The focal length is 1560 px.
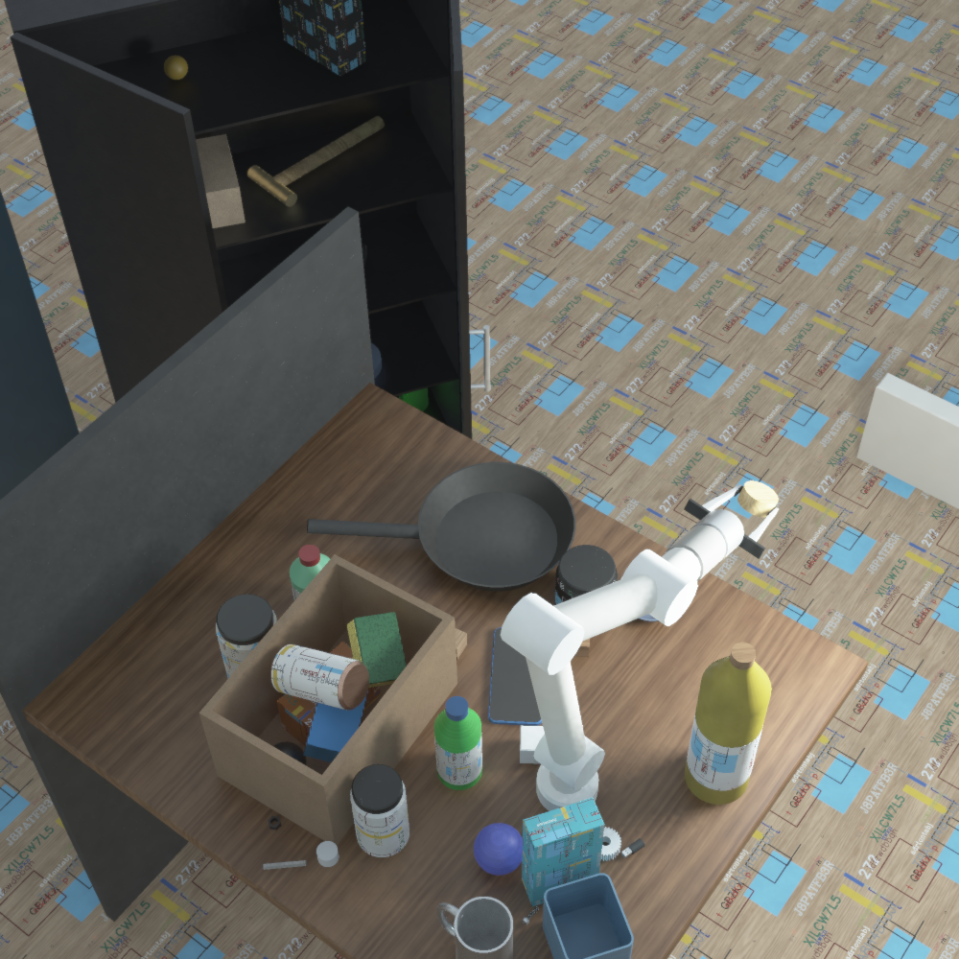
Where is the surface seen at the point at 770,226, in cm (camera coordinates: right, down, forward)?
(72.8, -63.2, 390.7)

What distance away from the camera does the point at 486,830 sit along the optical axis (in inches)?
80.08

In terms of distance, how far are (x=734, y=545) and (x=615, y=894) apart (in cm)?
46.1

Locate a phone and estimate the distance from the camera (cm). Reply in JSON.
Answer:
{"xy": [511, 687], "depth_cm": 223.1}

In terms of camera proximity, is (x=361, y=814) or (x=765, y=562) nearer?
(x=361, y=814)

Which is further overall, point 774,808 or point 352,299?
point 774,808

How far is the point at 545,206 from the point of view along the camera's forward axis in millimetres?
3965

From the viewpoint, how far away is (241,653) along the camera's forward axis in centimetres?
214.0

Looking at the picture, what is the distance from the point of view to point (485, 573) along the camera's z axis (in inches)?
93.00

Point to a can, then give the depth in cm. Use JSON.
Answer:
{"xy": [319, 676], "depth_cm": 204.1}

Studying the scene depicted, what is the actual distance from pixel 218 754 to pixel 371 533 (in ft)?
1.413

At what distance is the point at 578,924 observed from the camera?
2011mm

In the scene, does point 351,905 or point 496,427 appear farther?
point 496,427

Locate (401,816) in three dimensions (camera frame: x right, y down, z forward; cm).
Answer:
(-10.1, 43.4, 201.3)

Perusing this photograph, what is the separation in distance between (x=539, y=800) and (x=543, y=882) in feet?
0.520

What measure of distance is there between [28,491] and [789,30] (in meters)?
3.102

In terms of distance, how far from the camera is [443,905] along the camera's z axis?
1.933 meters

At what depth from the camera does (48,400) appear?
3101 mm

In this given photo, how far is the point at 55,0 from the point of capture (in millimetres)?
2368
